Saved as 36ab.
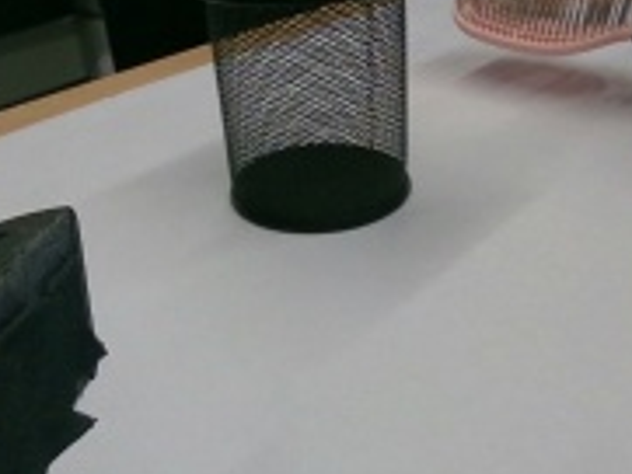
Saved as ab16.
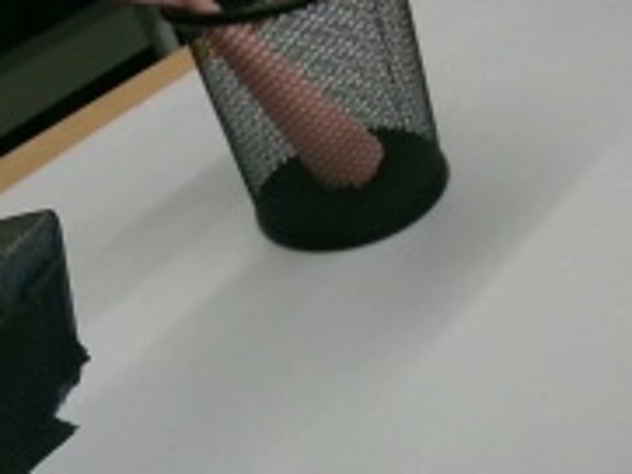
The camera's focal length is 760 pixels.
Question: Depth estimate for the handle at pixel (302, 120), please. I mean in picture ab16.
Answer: Roughly 26.6 cm

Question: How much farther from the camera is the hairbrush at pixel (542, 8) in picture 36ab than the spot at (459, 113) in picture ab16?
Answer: 9.6 cm

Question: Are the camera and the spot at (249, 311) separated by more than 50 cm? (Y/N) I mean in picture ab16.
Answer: N

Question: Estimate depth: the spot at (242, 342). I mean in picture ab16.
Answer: Roughly 26.8 cm

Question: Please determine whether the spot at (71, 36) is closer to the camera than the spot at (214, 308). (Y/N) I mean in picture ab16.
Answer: N

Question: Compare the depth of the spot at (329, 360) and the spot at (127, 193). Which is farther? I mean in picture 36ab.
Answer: The spot at (127, 193)

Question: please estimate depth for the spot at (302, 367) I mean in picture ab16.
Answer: Roughly 25.0 cm

